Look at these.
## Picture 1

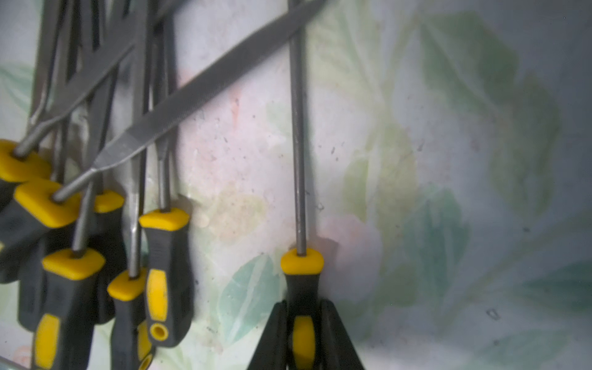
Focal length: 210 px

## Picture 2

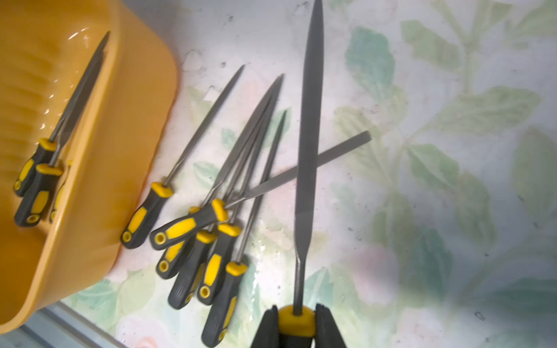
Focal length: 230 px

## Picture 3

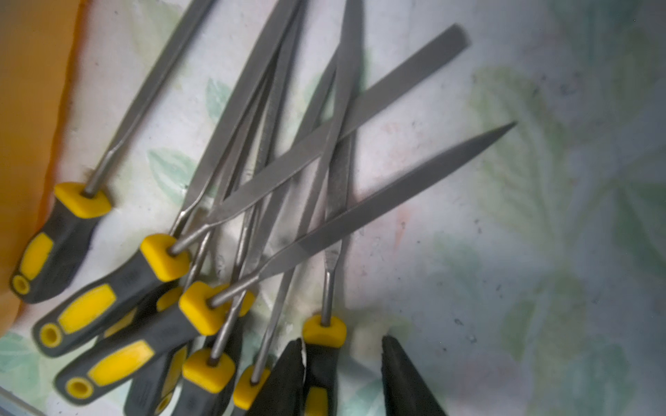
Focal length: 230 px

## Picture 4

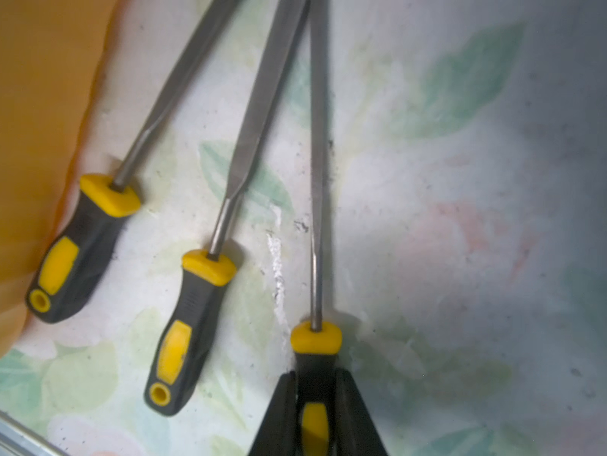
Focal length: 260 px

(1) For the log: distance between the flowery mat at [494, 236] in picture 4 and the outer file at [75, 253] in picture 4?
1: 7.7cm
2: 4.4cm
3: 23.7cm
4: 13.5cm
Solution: 4
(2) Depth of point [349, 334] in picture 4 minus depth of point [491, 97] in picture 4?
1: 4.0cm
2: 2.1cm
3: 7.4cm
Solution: 2
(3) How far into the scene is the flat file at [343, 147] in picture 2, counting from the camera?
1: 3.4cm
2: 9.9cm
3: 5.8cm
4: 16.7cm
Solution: 4
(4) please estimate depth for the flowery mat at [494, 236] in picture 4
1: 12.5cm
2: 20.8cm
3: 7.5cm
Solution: 3
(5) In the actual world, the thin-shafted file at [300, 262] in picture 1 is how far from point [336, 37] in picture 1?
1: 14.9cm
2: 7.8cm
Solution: 2
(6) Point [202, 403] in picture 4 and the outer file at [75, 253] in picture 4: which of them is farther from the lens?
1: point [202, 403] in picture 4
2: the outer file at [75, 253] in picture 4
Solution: 1
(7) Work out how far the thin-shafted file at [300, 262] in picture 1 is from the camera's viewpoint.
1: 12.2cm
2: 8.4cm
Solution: 2
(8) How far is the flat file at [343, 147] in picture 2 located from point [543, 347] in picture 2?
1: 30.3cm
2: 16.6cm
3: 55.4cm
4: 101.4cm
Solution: 2
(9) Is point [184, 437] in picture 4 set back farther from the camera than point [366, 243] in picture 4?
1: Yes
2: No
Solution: 1
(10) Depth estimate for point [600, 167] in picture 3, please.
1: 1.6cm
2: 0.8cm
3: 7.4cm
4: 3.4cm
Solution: 3
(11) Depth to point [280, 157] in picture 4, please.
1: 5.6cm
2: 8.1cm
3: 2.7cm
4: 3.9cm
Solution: 2
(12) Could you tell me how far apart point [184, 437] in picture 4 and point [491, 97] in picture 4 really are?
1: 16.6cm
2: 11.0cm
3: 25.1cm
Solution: 1
